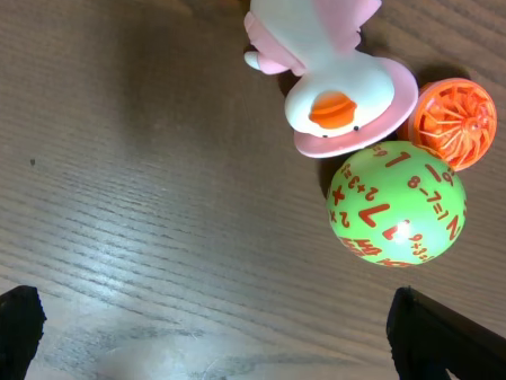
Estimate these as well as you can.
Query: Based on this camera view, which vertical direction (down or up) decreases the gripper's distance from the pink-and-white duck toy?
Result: up
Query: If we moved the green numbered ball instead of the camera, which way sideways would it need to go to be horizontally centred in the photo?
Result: left
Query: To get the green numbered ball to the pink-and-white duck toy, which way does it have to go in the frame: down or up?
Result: up
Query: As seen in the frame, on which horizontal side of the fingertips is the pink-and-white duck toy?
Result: right
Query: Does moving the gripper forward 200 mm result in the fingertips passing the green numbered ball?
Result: yes
